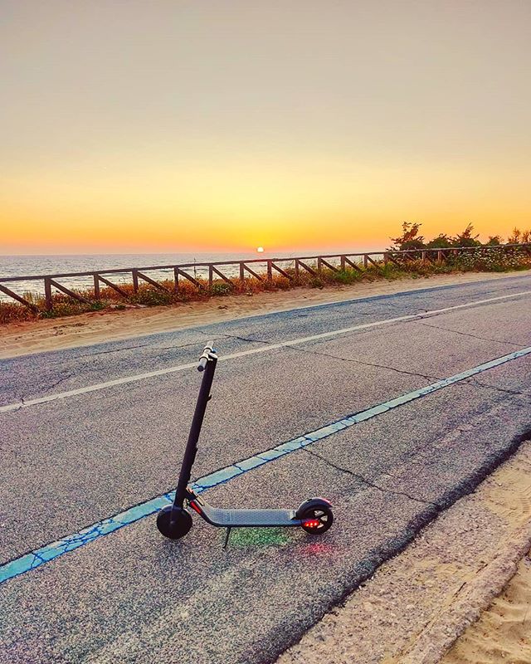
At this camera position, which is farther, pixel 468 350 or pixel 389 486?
pixel 468 350

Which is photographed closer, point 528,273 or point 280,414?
point 280,414

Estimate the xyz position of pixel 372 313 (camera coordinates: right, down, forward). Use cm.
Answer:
(250, -44, 1062)

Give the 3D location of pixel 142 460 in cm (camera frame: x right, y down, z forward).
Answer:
(-100, 104, 368)

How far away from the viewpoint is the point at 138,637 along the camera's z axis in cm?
208

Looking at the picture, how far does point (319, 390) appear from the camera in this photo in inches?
209

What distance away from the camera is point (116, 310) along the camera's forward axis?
13109 millimetres

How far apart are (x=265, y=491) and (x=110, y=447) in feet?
4.92

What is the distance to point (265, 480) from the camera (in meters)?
3.38

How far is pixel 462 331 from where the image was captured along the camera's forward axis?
8.28 metres

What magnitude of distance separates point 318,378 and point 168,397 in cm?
188

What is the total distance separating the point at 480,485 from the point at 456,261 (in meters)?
23.6

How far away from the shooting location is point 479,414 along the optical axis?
4.54m

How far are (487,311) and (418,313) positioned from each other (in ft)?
5.10

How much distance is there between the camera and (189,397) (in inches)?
203

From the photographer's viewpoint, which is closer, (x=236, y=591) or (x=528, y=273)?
(x=236, y=591)

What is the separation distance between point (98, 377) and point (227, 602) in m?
4.31

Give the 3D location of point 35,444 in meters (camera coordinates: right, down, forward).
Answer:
(-2.02, 0.99, 3.98)

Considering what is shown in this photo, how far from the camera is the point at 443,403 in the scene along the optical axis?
4.82 meters

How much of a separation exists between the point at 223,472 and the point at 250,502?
0.47 m

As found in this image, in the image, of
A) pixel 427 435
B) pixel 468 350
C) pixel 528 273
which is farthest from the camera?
pixel 528 273

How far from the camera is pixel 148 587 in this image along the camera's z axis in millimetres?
2367

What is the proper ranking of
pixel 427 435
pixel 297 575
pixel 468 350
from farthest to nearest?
1. pixel 468 350
2. pixel 427 435
3. pixel 297 575
